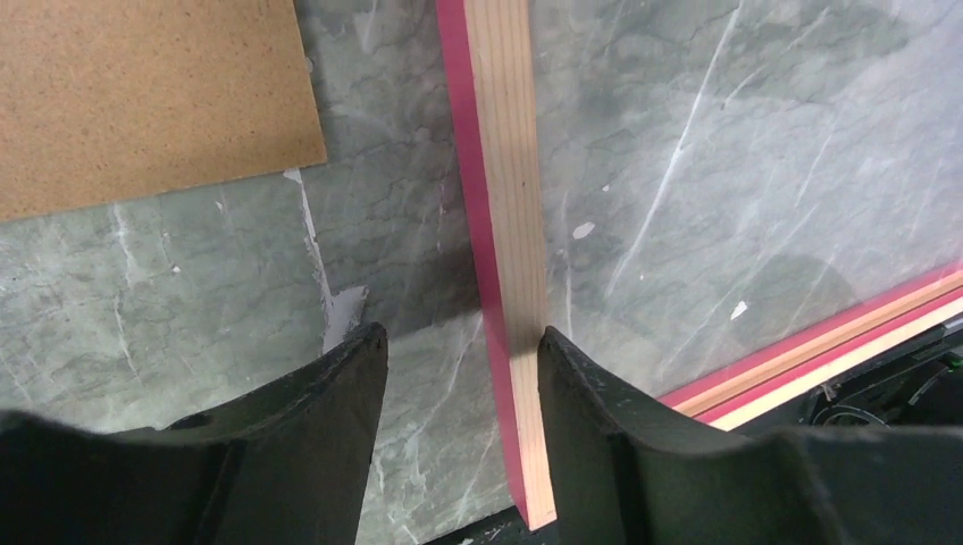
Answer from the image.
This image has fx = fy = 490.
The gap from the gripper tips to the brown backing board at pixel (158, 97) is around 0.095 meters.
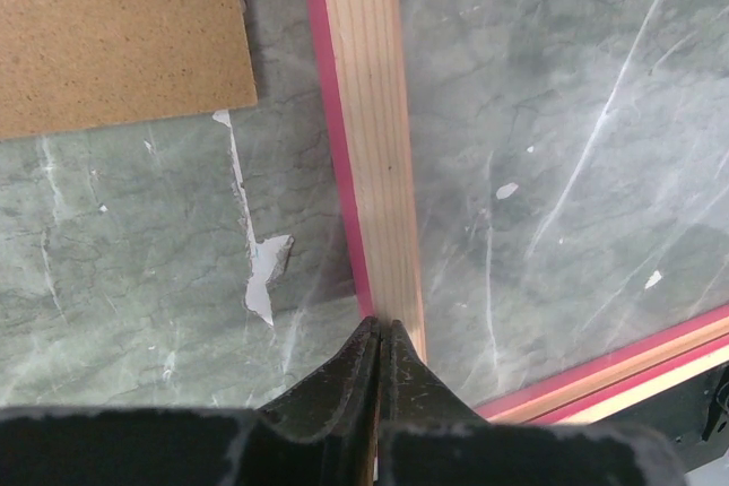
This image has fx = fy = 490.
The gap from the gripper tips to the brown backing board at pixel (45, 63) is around 0.102 meters.
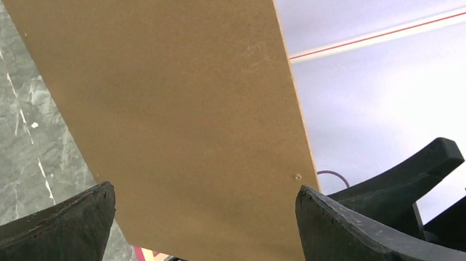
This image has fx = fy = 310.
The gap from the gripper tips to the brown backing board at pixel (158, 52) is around 0.138 meters.
